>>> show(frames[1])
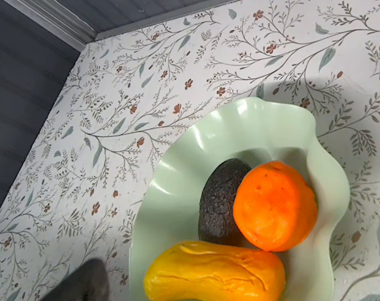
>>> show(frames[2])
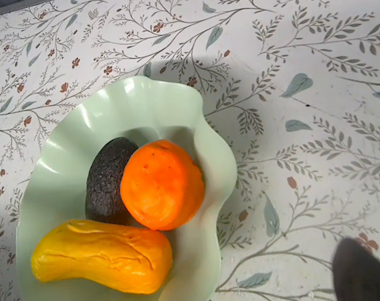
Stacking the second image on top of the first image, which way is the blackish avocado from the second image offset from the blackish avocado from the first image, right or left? left
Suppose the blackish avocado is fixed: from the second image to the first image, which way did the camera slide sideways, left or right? left
